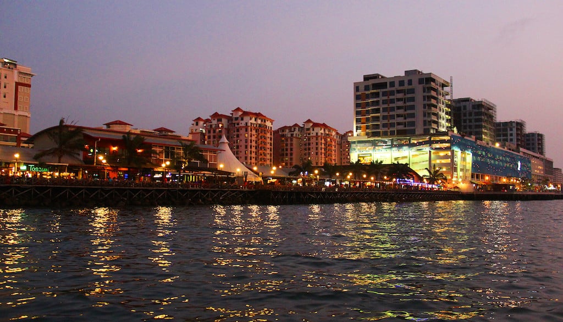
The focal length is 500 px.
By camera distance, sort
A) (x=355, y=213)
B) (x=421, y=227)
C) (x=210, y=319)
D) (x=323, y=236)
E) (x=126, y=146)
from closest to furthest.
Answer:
1. (x=210, y=319)
2. (x=323, y=236)
3. (x=421, y=227)
4. (x=355, y=213)
5. (x=126, y=146)

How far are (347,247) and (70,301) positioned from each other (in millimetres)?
15201

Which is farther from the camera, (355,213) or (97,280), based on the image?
(355,213)

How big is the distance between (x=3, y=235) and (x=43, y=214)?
16.3 metres

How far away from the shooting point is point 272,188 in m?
79.3

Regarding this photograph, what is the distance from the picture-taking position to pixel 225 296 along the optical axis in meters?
14.3

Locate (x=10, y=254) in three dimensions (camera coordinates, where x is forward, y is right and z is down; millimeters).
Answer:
(20859, -11202, 3855)

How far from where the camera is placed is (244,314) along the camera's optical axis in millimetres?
12539

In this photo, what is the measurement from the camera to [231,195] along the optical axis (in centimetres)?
7431

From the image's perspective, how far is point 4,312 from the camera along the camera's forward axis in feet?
40.3

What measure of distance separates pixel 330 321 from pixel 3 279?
1057 cm

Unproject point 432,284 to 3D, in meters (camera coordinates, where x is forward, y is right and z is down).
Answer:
(16.64, 5.00, 4.09)

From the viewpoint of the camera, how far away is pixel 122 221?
3766 cm

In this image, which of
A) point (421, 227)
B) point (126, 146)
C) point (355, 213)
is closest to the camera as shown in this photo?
point (421, 227)

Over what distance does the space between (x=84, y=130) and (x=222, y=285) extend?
68284mm

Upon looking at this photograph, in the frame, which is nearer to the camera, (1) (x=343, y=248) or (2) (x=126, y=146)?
(1) (x=343, y=248)

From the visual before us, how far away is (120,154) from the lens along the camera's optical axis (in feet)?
252

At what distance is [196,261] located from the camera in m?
20.1

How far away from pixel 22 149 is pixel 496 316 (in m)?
69.0

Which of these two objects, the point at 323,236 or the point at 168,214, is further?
the point at 168,214

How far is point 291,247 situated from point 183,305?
12.4m

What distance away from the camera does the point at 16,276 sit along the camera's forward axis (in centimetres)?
1642

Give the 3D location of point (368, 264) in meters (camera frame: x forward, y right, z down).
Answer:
(20.47, 3.52, 4.18)
